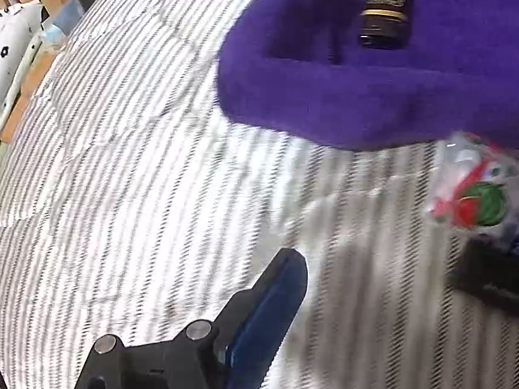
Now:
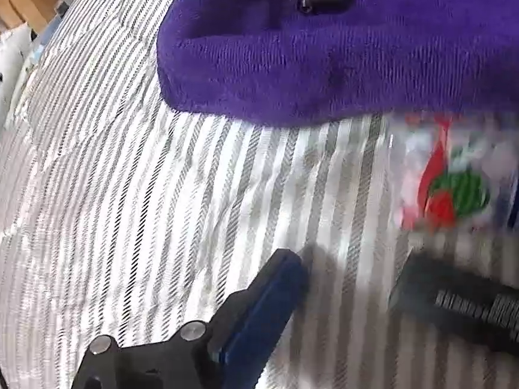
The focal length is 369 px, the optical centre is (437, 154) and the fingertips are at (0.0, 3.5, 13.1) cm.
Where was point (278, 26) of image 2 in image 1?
[342, 55]
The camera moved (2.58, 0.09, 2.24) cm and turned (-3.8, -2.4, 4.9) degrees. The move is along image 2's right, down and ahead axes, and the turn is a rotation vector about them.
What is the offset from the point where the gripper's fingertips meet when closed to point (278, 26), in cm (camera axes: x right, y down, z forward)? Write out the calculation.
In image 1: (342, 55)
Lens distortion: too large to triangulate
Estimated depth ≈ 14.7 cm
Right of the camera ≈ -7.1 cm
Down from the camera ≈ -5.7 cm
Offset = (right, down, depth) − fingertips = (-7.1, -5.7, 14.7) − (0.0, 3.5, 13.1) = (-7.1, -9.2, 1.6) cm
Would the fingertips close on that exact spot? no
